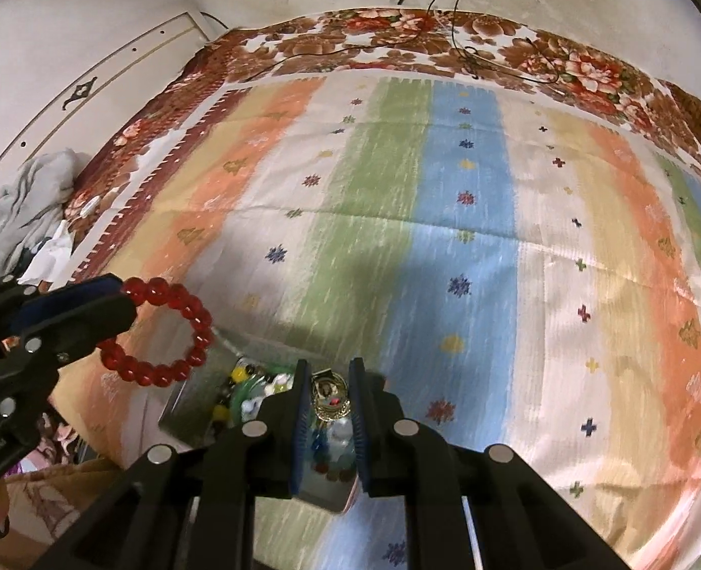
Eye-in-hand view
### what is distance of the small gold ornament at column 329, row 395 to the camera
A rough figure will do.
Approximately 12 centimeters.

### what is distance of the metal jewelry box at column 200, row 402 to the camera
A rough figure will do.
Approximately 22 centimeters.

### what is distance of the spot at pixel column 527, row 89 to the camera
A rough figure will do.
Approximately 48 centimeters.

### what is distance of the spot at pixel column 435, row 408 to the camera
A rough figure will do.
Approximately 22 centimeters.

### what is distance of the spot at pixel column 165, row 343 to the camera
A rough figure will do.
Approximately 27 centimeters.

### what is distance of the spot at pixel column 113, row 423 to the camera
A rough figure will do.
Approximately 23 centimeters.

